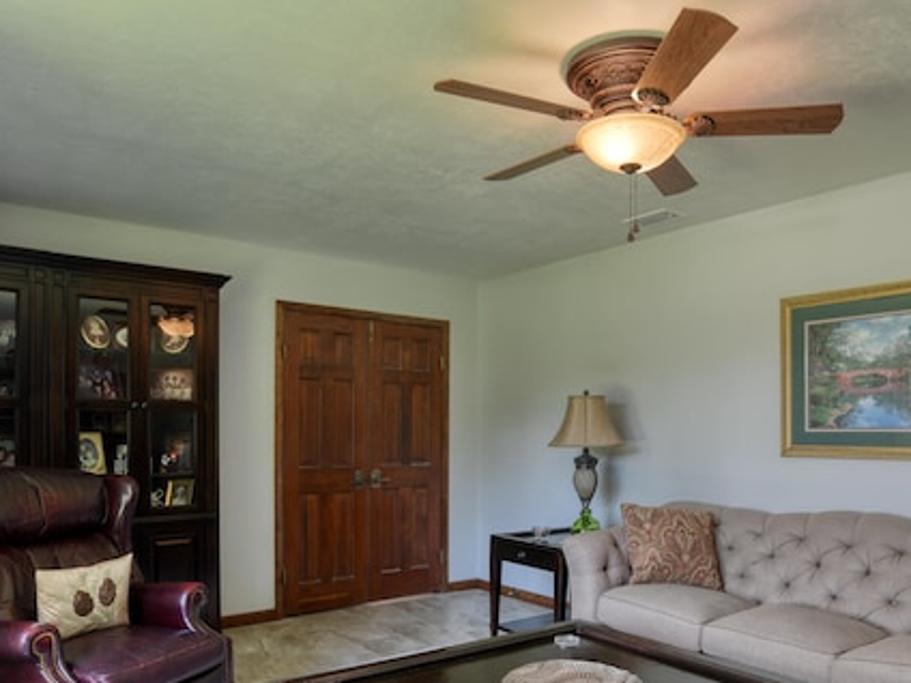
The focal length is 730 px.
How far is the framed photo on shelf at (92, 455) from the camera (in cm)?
385.0
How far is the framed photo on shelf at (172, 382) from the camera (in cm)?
411.3
